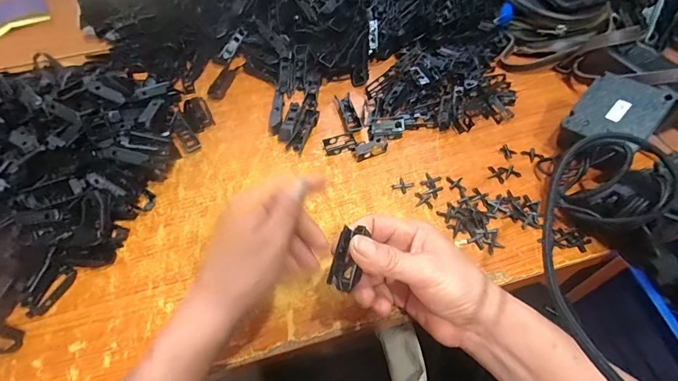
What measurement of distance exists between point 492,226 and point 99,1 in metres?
0.623

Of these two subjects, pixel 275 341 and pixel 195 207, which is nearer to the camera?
pixel 275 341

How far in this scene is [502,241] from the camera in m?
0.364

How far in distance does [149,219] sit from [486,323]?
34.1 cm

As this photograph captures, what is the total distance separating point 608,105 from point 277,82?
0.383 m

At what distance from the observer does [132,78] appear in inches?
19.67

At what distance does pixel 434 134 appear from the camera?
454 mm

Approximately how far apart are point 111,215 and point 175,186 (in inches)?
2.73

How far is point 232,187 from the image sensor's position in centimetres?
41.6

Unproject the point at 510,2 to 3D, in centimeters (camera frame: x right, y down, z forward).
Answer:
(23.7, -26.0, 52.6)

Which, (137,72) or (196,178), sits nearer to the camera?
(196,178)

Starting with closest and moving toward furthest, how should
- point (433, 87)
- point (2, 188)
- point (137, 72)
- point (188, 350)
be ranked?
point (188, 350), point (2, 188), point (433, 87), point (137, 72)

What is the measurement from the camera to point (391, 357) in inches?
16.15

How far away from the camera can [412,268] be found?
0.845ft

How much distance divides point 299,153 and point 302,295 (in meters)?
0.175

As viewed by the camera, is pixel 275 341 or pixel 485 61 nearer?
pixel 275 341

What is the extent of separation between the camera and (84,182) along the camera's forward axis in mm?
374

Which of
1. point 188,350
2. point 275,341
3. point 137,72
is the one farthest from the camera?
point 137,72

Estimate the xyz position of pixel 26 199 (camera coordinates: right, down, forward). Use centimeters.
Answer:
(-30.3, 0.9, 35.8)

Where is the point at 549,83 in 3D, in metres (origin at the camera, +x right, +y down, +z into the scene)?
(0.282, -0.143, 0.504)

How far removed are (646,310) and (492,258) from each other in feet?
1.555

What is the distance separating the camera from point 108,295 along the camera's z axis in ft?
1.131

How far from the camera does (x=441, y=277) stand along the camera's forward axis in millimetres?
259
